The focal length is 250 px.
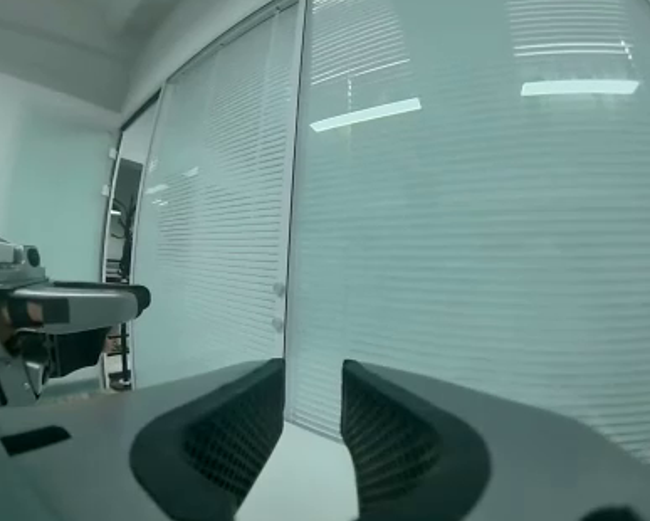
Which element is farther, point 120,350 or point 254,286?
point 120,350

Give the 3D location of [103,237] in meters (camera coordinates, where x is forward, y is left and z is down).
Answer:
(1.494, 1.642, -0.144)

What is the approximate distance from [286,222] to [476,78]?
0.578 meters

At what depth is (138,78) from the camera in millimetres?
1339

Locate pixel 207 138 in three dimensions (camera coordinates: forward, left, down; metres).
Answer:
(0.858, 0.455, -0.471)

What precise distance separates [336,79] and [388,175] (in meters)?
0.335

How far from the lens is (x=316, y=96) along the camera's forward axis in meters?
0.636

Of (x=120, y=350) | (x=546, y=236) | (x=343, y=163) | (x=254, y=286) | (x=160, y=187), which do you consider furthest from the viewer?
(x=120, y=350)

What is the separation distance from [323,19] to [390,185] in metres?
0.645

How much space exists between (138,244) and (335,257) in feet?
3.507

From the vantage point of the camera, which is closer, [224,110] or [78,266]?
[224,110]

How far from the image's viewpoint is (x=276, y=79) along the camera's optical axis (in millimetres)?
711

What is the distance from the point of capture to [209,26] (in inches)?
36.45

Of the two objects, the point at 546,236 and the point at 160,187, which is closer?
the point at 546,236

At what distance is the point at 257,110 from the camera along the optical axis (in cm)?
74.0

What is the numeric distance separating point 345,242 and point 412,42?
0.542 metres

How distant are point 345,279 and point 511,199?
0.388 meters

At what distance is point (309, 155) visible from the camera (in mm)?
640

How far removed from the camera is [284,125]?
0.685 metres

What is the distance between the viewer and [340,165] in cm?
60.0

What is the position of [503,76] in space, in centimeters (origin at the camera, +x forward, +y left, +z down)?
(40.6, -39.2, -38.7)

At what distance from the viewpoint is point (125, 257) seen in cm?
161.0

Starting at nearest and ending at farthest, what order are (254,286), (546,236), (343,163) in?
1. (546,236)
2. (343,163)
3. (254,286)
